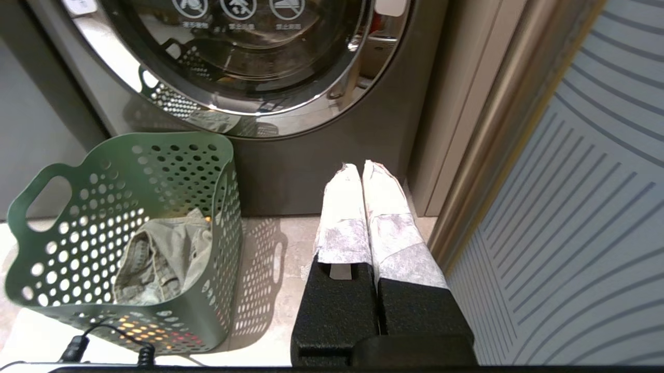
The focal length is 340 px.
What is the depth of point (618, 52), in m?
0.221
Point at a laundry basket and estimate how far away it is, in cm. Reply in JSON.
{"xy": [153, 175], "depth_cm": 72.9}
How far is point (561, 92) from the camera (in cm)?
26.5
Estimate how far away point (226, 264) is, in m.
0.640
